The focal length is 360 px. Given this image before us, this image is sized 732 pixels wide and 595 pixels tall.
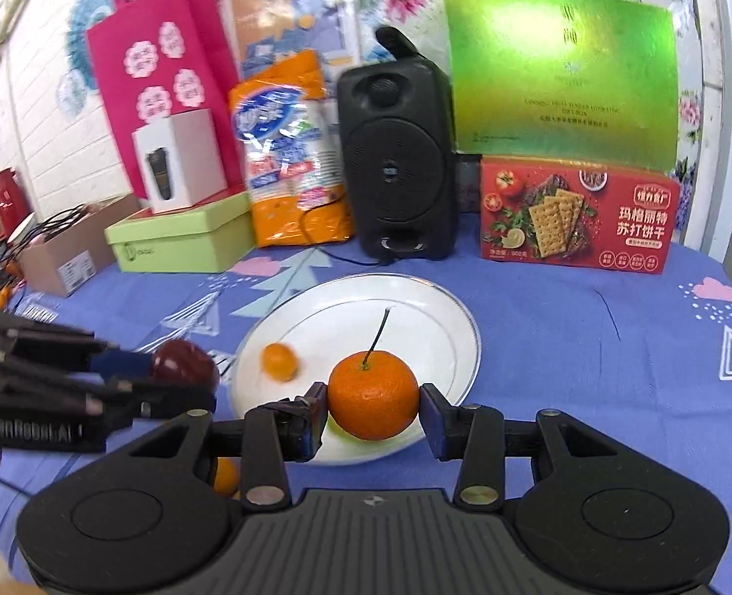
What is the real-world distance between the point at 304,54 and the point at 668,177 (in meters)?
0.481

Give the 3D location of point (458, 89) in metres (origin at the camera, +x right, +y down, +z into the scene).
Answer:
(0.100, -0.229, 0.345)

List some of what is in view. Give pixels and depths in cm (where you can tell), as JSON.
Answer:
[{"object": "stem", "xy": [377, 336]}, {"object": "plum", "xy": [184, 366], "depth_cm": 16.2}, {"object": "plate", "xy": [424, 315], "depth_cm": 32.2}, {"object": "light green shoebox", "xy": [179, 237], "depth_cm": 46.7}]

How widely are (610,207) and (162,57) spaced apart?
678mm

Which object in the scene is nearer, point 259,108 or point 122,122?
point 259,108

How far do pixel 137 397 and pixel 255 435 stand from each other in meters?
0.071

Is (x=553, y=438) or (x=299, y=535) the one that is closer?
(x=299, y=535)

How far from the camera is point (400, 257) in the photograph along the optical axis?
1.393 feet

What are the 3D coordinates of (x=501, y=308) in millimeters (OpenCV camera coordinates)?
(126, 10, 322)

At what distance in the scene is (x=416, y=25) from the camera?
0.365m

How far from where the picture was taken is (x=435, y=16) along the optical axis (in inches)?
13.85

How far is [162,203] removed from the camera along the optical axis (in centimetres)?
49.8

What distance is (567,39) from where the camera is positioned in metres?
0.269

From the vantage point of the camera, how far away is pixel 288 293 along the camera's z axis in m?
0.407

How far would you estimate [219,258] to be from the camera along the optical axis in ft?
1.539

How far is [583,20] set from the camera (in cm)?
24.8

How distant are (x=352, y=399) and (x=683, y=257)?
46.5 cm

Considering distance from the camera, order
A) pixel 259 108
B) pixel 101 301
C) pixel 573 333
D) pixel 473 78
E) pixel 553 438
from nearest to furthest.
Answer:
1. pixel 553 438
2. pixel 573 333
3. pixel 473 78
4. pixel 259 108
5. pixel 101 301
